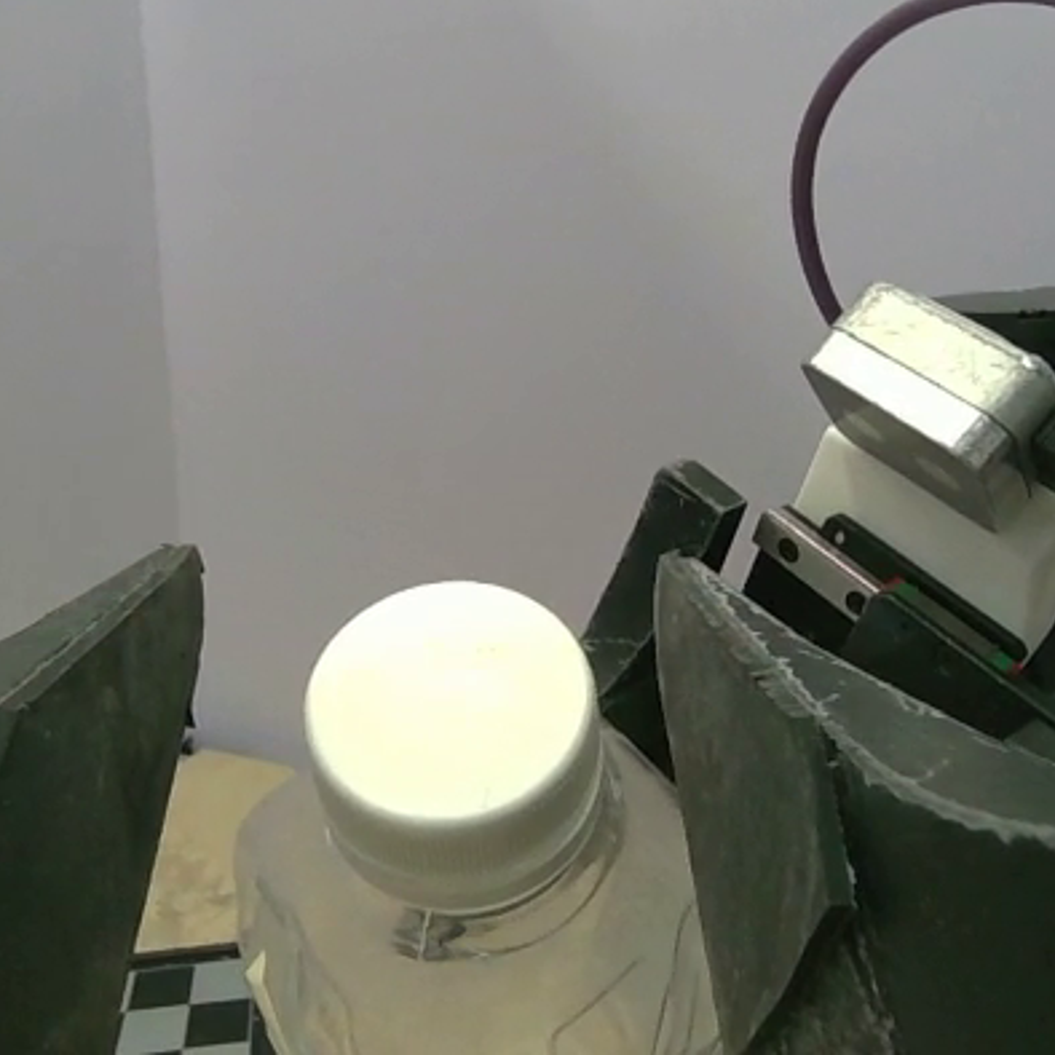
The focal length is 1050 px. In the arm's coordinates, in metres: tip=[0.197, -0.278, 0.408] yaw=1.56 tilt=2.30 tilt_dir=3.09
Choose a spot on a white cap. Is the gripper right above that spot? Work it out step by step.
White cap: at (451, 700)
Going straight down, the gripper lands at: (426, 622)
Error right in the image ~ 0.003 m
Error up in the image ~ -0.011 m
Image right, in the arm's axes = (cos(yaw), sin(yaw)) = (cos(1.56), sin(1.56)) = (0.011, 1.000)
Image up, in the arm's axes = (-sin(yaw), cos(yaw)) = (-1.000, 0.011)
Move = error right * image right + error up * image up = 0.003 * (0.011, 1.000) + (-0.011) * (-1.000, 0.011) = (0.011, 0.003) m
New position = tip + move = (0.197, -0.278) + (0.011, 0.003) = (0.208, -0.275) m
Length of the move = sqrt(0.011**2 + 0.003**2) = 0.011 m
Lined up (within 0.02 m)? 0.011 < 0.02, so yes
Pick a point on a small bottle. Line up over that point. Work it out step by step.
Small bottle: at (469, 887)
Going straight down, the gripper lands at: (426, 622)
Error right in the image ~ 0.005 m
Error up in the image ~ -0.023 m
Image right, in the arm's axes = (cos(yaw), sin(yaw)) = (cos(1.56), sin(1.56)) = (0.011, 1.000)
Image up, in the arm's axes = (-sin(yaw), cos(yaw)) = (-1.000, 0.011)
Move = error right * image right + error up * image up = 0.005 * (0.011, 1.000) + (-0.023) * (-1.000, 0.011) = (0.023, 0.005) m
New position = tip + move = (0.197, -0.278) + (0.023, 0.005) = (0.220, -0.273) m
Length of the move = sqrt(0.023**2 + 0.005**2) = 0.024 m
Already lined up (within 0.02 m)? 0.024 >= 0.02, so no
